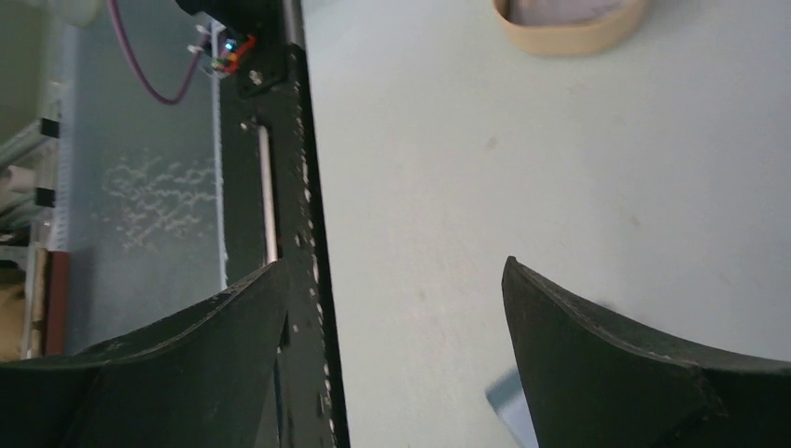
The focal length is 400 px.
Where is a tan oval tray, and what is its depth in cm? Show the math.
Position in the image: (586, 37)
Edge pixels: (504, 27), (637, 27)
Span in pixels = 637 - 504 = 133 px
Physical span ~ 9.0 cm
Distance = focal length * physical span / span in pixels = 400 * 9.0 / 133 = 27.1 cm
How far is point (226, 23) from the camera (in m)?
0.431
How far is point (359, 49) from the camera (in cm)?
39.7
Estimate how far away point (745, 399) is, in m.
0.047
